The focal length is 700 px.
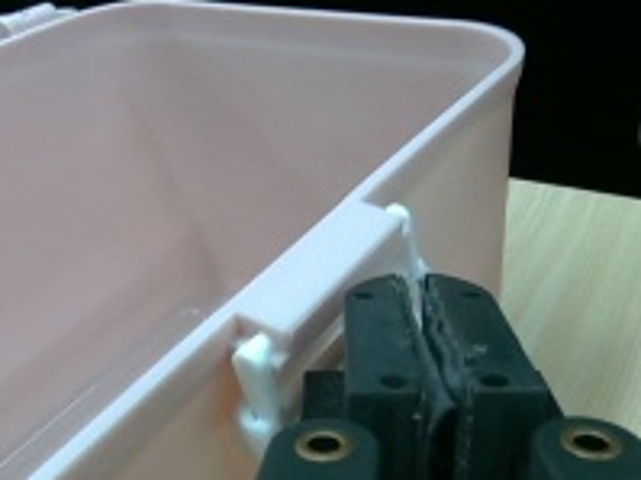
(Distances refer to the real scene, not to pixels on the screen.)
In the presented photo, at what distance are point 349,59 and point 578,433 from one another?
0.536ft

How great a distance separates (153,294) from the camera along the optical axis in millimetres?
295

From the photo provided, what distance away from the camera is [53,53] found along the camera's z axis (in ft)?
0.785

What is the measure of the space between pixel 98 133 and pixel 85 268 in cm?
5.1

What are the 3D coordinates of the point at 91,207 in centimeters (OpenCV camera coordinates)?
(-8.4, -1.1, 26.4)

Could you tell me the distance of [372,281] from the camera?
94 mm

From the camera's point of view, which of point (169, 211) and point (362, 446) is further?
point (169, 211)

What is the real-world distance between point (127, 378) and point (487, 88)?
0.191 metres

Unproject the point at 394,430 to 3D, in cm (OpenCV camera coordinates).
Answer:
(0.8, 2.0, 7.1)

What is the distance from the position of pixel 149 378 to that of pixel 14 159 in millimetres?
176

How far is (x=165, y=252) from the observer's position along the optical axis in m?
0.296

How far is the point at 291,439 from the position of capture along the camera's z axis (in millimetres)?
66

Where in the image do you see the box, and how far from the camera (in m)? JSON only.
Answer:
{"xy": [1, 297], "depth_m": 0.242}

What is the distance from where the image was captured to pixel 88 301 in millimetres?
272

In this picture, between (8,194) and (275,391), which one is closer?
(275,391)

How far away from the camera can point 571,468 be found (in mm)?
60

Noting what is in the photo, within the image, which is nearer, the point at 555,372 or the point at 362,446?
the point at 362,446

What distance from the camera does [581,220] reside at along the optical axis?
0.336m
